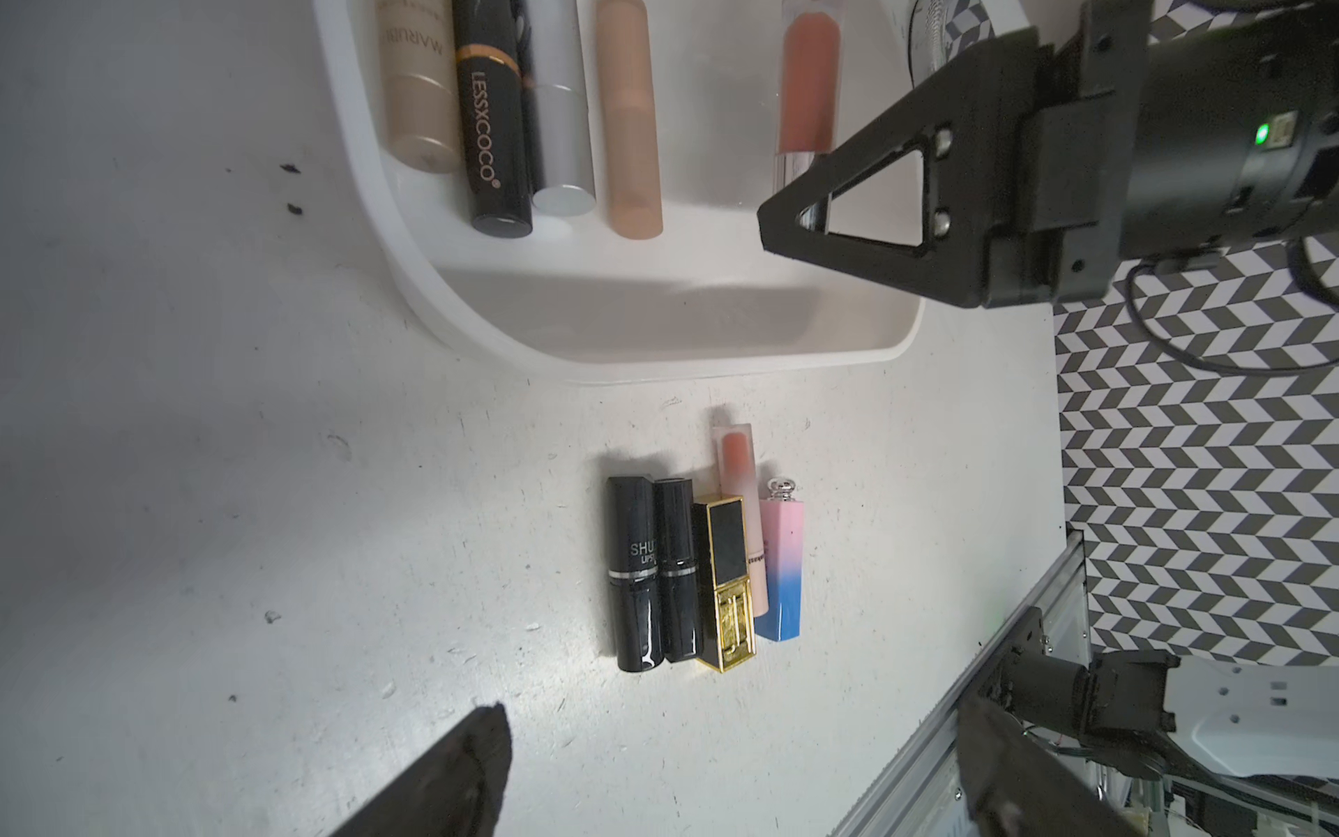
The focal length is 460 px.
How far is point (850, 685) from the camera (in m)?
0.327
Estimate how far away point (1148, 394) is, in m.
0.603
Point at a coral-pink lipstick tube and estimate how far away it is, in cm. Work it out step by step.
Pixel: (807, 102)
Opposite edges: (781, 93), (838, 96)
Apparent span = sqrt((838 - 781)^2 + (96 - 93)^2) = 57 px
True span ≈ 2.1 cm
Depth = focal length * true span / apparent span = 460 * 2.1 / 57 = 16.9 cm
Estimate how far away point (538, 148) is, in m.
0.174
